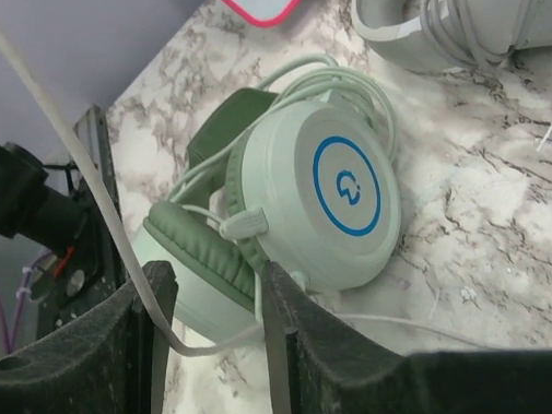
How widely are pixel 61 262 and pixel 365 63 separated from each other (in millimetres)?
388

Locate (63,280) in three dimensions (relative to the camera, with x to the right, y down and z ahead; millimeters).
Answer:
(-235, 81, 503)

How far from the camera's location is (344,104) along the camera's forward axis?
273 millimetres

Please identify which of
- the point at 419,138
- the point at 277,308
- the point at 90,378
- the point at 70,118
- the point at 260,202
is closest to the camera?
the point at 90,378

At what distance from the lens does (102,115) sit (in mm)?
732

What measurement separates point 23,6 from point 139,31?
16.6 centimetres

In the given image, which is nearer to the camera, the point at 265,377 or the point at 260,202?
the point at 260,202

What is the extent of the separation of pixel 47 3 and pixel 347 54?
49.1 cm

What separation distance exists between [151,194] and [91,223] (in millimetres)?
93

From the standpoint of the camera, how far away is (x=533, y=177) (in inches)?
9.73

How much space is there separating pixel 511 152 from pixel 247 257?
0.151 m

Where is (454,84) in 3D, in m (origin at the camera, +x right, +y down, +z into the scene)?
(0.111, -0.077, 0.309)

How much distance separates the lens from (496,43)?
25.6cm

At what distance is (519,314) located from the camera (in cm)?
21.9

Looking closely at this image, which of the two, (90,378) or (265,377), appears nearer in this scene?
(90,378)

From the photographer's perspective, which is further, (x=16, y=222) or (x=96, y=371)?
(x=16, y=222)

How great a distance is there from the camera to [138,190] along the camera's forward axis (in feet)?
1.674

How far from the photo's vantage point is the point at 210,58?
1.831 ft

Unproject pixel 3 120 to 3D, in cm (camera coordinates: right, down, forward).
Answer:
(-43.6, -13.8, 71.9)

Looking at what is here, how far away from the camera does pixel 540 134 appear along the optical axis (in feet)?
0.842

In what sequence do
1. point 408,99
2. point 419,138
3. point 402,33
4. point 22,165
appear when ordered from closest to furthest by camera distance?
point 402,33, point 419,138, point 408,99, point 22,165

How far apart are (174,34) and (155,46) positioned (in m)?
0.035

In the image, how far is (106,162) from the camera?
61.8 cm
